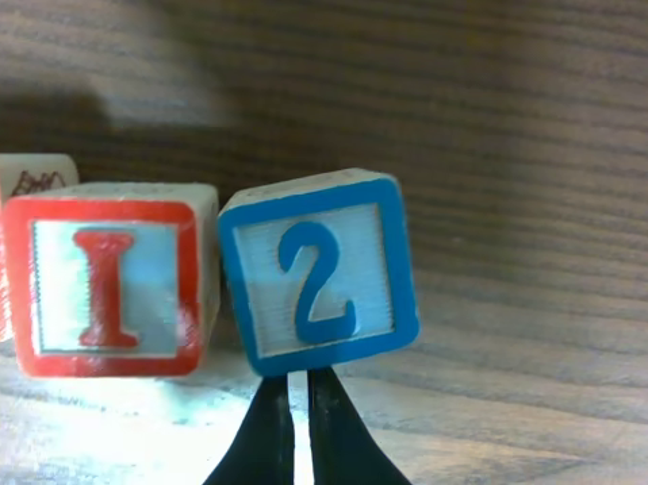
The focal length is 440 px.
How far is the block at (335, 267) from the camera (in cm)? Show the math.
Physical span ≈ 3.0 cm
Edge pixels: (231, 288), (408, 253)
Span in pixels = sqrt((408 - 231)^2 + (288 - 253)^2) = 180 px
Distance = focal length * physical span / span in pixels = 440 * 3.0 / 180 = 7.3 cm
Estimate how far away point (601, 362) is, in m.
0.112
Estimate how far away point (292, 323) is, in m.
0.073
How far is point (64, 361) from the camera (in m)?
0.072
